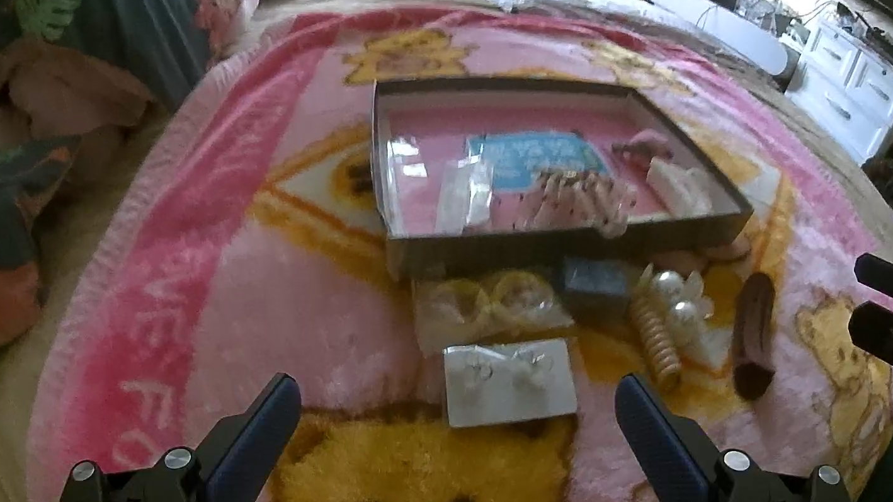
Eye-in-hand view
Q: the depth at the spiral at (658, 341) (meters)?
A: 0.202 m
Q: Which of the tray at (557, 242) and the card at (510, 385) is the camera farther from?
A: The tray
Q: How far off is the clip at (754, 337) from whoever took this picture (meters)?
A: 0.208 m
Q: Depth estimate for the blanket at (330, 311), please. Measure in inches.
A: 8.7 in
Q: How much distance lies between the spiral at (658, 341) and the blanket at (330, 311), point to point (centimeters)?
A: 19.4 cm
